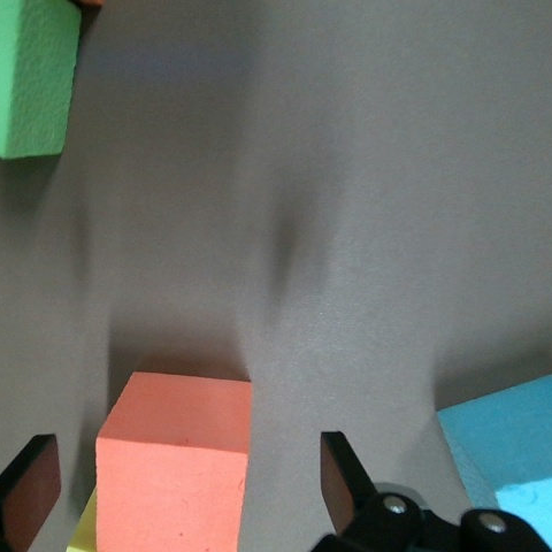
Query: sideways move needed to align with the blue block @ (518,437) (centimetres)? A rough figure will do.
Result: right 14 cm
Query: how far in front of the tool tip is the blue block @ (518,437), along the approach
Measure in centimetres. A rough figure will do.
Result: 2 cm
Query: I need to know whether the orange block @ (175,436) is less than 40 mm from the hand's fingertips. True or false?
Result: true
